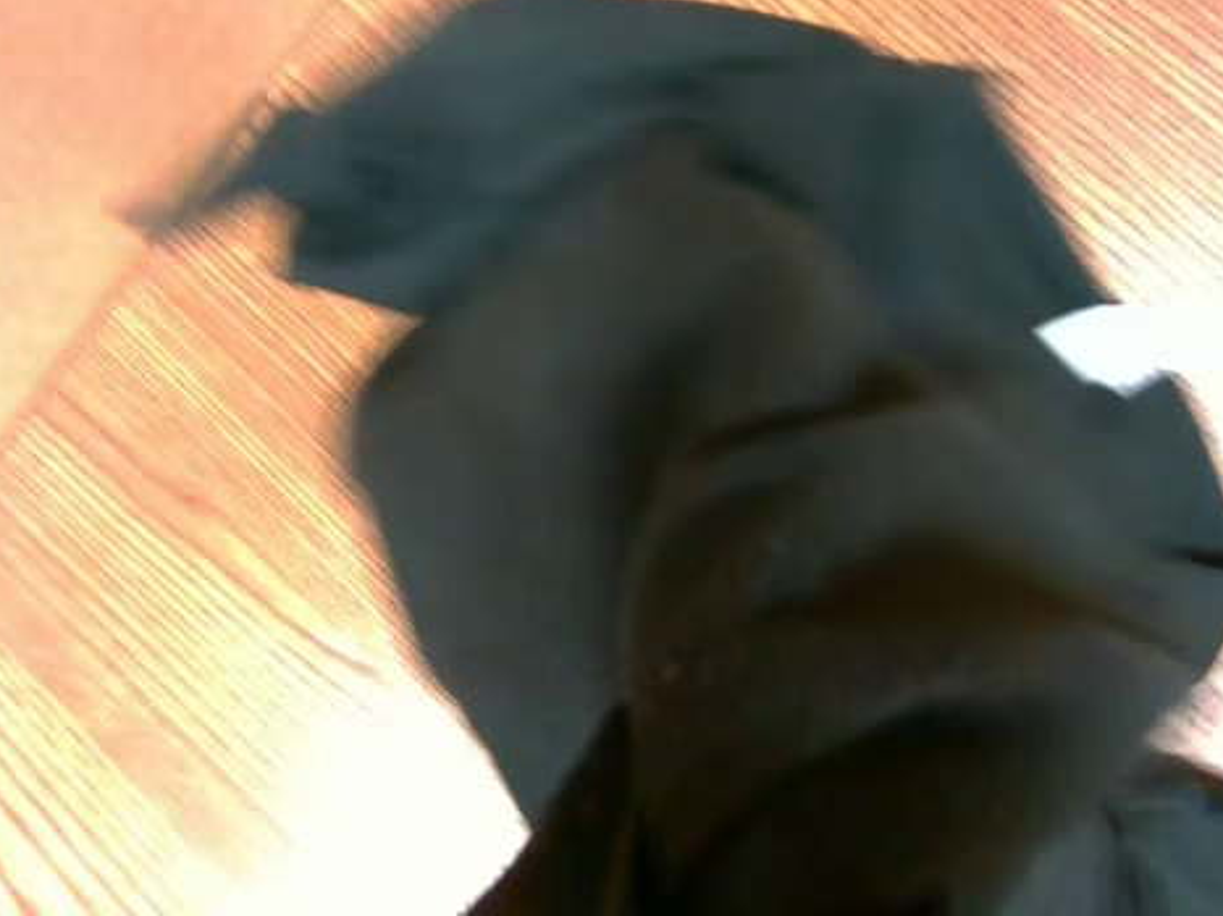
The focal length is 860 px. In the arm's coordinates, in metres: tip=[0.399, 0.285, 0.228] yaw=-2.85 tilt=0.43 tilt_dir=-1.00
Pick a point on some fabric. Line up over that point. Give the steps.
Fabric: pixel (673, 258)
Spot straight below the gripper: (766, 510)
Offset right in the picture ~ -0.034 m
Offset up in the picture ~ 0.093 m
Picture right, in the arm's axes = (cos(yaw), sin(yaw)) = (cos(-2.85), sin(-2.85)) = (-0.958, -0.287)
Picture up, in the arm's axes = (-sin(yaw), cos(yaw)) = (0.287, -0.958)
Move = offset right * picture right + offset up * picture up = -0.034 * (-0.958, -0.287) + 0.093 * (0.287, -0.958) = (0.059, -0.079) m
Target = tip + move = (0.399, 0.285) + (0.059, -0.079) = (0.458, 0.206) m
Length of the move = sqrt(0.059**2 + (-0.079)**2) = 0.099 m
Lined up before moving (within 0.02 m)? 0.099 >= 0.02, so no
